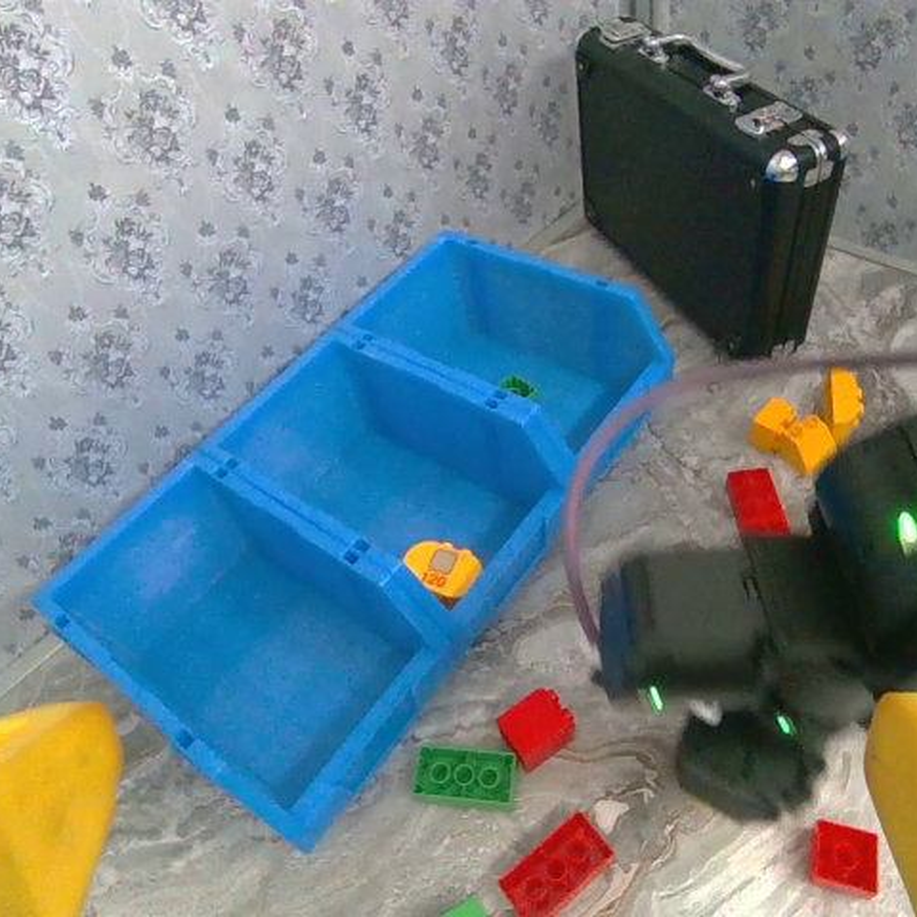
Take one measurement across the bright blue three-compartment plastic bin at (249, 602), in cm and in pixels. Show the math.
Actual size ≈ 24.9 cm
Edge pixels: (256, 398), (504, 602)
Size in pixels = sqrt((504 - 256)^2 + (602 - 398)^2) = 321 px
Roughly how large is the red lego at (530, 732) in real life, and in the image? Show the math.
Actual size ≈ 4.2 cm
Edge pixels: (511, 747), (564, 706)
Size in pixels = sqrt((564 - 511)^2 + (747 - 706)^2) = 67 px
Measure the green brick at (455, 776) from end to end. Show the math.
Actual size ≈ 6.4 cm
Edge pixels: (416, 773), (515, 781)
Size in pixels = sqrt((515 - 416)^2 + (781 - 773)^2) = 99 px
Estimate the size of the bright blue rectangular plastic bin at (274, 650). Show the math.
Actual size ≈ 24.5 cm
Edge pixels: (120, 522), (389, 746)
Size in pixels = sqrt((389 - 120)^2 + (746 - 522)^2) = 350 px
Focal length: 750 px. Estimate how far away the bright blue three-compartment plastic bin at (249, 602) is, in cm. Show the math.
Depth = focal length * actual size / size in pixels = 750 * 24.9 / 321 = 58.2 cm
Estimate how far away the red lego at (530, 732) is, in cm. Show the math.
Depth = focal length * actual size / size in pixels = 750 * 4.2 / 67 = 47.0 cm
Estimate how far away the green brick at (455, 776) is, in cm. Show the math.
Depth = focal length * actual size / size in pixels = 750 * 6.4 / 99 = 48.5 cm
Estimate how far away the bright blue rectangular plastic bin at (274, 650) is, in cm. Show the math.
Depth = focal length * actual size / size in pixels = 750 * 24.5 / 350 = 52.5 cm
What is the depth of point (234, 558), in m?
0.621
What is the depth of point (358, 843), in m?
0.479
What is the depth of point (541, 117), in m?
0.799
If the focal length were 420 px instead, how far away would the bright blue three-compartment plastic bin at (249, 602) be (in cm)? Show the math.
Depth = focal length * actual size / size in pixels = 420 * 24.9 / 321 = 32.6 cm
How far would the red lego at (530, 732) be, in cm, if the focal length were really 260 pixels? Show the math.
Depth = focal length * actual size / size in pixels = 260 * 4.2 / 67 = 16.3 cm
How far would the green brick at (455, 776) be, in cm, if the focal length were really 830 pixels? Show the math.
Depth = focal length * actual size / size in pixels = 830 * 6.4 / 99 = 53.7 cm
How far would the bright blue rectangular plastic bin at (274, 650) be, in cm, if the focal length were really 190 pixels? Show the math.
Depth = focal length * actual size / size in pixels = 190 * 24.5 / 350 = 13.3 cm
